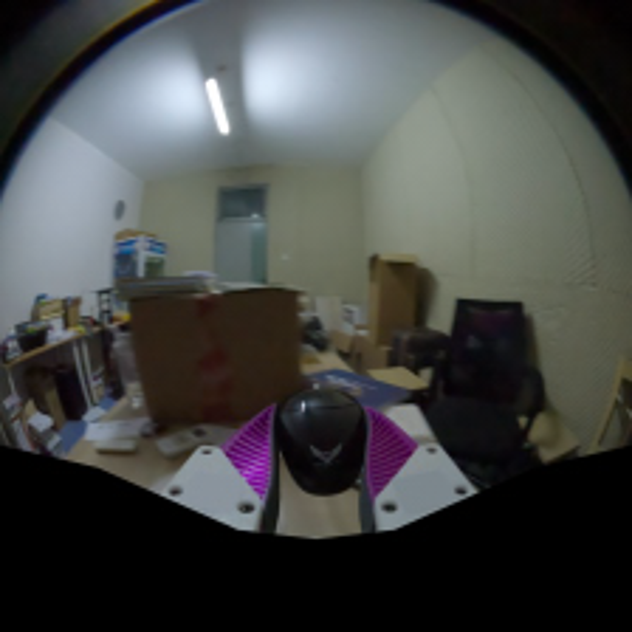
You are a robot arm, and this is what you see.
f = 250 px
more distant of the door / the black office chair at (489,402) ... the door
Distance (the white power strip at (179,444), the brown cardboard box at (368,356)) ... 213.2cm
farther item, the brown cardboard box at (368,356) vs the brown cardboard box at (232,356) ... the brown cardboard box at (368,356)
